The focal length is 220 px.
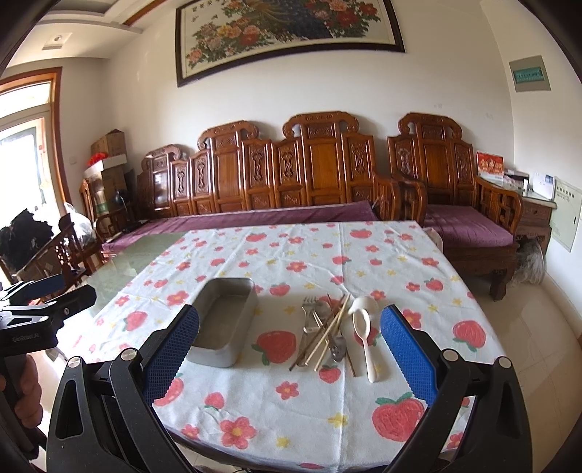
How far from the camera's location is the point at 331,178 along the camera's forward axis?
1.427 m

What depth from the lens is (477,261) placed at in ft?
2.667

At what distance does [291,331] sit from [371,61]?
169.8 centimetres

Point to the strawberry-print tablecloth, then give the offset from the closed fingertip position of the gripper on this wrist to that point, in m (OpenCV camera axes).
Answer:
(327, 262), offset (0.106, 0.011, 0.493)

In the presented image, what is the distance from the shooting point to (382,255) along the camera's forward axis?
2.011 feet

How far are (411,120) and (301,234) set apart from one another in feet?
3.922

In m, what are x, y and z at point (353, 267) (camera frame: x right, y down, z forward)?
(0.169, 0.059, 0.578)

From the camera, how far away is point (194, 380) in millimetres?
313

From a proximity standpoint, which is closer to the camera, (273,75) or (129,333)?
(129,333)

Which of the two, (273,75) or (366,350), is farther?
(273,75)

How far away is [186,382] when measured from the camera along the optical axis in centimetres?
30.9

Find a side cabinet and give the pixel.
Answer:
[535, 218]

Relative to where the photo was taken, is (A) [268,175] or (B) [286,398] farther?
(A) [268,175]

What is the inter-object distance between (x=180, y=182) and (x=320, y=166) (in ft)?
3.771

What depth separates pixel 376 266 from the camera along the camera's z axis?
572 mm

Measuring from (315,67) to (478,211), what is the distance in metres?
1.521

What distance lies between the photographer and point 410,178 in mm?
1278

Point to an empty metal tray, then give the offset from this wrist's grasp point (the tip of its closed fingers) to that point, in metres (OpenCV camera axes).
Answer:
(224, 320), offset (-0.141, 0.125, 0.322)

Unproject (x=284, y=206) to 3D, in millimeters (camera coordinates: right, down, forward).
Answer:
(-34, -270, 1548)

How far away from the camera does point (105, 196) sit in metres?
1.498
